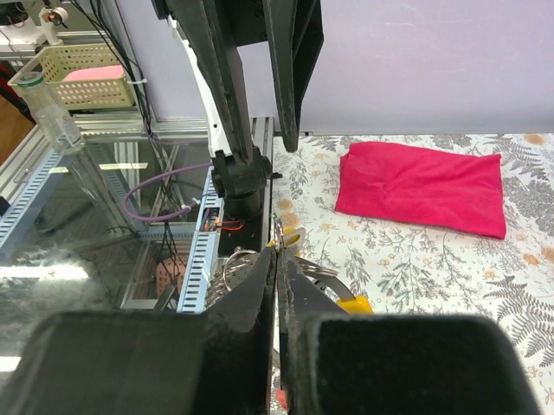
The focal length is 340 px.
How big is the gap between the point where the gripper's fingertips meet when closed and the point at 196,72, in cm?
40.5

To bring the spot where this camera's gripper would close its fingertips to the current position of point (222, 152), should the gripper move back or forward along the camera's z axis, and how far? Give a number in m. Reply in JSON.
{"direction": "forward", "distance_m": 0.338}

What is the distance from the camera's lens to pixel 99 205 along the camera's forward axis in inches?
25.47

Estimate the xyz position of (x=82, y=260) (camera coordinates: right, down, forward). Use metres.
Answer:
(-0.329, 0.082, 0.561)

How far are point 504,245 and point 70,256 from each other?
72.8 cm

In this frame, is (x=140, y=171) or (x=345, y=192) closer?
(x=345, y=192)

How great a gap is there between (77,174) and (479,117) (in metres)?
0.92

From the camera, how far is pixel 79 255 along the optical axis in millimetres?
568

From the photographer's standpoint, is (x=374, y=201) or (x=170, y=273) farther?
(x=374, y=201)

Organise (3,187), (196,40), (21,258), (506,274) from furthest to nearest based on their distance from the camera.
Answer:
(3,187)
(21,258)
(506,274)
(196,40)

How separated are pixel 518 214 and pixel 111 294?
2.302 feet

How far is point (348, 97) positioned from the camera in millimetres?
771

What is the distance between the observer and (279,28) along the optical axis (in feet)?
0.44

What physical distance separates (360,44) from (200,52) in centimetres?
63.9

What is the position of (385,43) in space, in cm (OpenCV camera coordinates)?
(21.4, -34.1, 68.2)

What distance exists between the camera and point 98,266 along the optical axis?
552mm

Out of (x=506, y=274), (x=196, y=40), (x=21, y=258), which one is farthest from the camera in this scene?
(x=21, y=258)

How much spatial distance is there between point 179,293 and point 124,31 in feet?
1.71

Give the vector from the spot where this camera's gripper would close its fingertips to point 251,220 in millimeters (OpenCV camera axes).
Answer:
(-49, -2, 445)

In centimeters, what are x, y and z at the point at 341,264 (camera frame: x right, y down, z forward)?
(9.8, 8.4, 54.2)

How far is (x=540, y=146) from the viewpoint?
72.6cm

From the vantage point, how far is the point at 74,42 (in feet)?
3.61

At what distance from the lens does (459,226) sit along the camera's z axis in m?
0.57

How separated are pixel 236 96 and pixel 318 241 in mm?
442

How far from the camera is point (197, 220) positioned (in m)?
0.61

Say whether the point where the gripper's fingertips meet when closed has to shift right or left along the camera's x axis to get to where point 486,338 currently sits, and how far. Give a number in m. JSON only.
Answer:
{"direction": "right", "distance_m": 0.021}

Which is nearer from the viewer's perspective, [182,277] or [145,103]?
[182,277]
